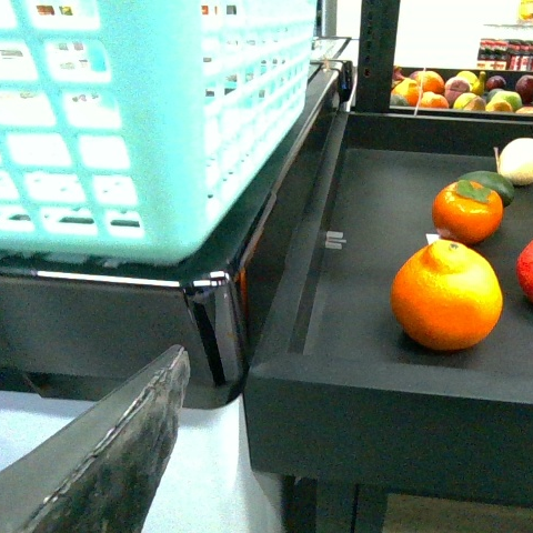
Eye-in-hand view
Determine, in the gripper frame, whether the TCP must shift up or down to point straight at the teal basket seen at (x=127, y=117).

up

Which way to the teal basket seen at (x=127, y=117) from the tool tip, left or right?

left

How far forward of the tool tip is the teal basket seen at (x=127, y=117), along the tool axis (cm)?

7.9

